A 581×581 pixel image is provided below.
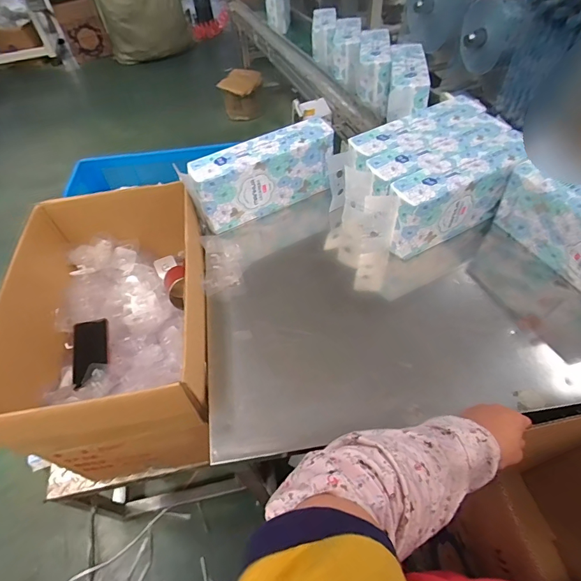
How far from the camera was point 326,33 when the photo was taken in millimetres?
1286

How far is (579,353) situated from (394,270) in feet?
1.328

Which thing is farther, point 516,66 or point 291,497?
point 516,66

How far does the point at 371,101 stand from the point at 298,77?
0.605m

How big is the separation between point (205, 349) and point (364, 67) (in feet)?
2.768

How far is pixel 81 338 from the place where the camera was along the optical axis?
0.905 meters

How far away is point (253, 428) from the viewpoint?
2.208 feet

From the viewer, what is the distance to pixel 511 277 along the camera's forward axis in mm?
914

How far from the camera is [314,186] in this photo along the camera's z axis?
0.991 m

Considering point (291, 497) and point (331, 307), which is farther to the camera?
point (331, 307)

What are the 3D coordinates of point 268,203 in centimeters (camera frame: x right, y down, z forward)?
(-5.4, -21.7, 96.2)

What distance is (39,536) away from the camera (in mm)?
1262

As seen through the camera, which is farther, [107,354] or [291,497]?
[107,354]

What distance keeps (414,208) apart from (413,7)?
1.879m

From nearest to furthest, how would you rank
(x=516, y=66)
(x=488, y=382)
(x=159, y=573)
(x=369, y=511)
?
(x=369, y=511) < (x=488, y=382) < (x=159, y=573) < (x=516, y=66)

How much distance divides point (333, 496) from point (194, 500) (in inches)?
48.36

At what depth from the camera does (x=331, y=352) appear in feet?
2.493

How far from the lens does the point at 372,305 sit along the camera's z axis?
80.8cm

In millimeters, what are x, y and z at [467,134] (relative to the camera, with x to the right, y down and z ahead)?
(384, -339, 849)

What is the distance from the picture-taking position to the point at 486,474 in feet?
1.412

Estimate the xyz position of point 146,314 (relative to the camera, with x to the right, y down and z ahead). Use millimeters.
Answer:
(-365, 61, 975)

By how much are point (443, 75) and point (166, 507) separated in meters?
2.462

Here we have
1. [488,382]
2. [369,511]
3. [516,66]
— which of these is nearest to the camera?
[369,511]
